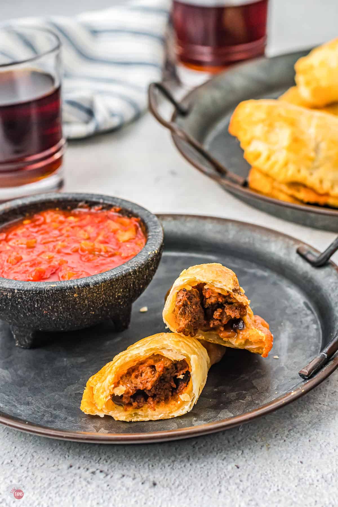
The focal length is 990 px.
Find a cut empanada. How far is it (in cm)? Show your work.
Position in the image: (151, 379)
Opposite edges: (80, 407), (222, 351)
Size in the image = sqrt((222 - 80)^2 + (407 - 351)^2) = 153 px
True size ≈ 8.2 cm
Depth = focal length * true size / size in the image = 990 * 8.2 / 153 = 53.1 cm
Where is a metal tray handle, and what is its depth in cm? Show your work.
Position in the image: (186, 136)
Opposite edges: (149, 86), (241, 186)
Size in the image = sqrt((241 - 149)^2 + (186 - 86)^2) = 136 px
True size ≈ 10.8 cm
Depth = focal length * true size / size in the image = 990 * 10.8 / 136 = 78.6 cm
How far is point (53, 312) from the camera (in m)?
0.56
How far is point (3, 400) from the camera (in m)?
0.54
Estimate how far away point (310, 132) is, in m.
0.75
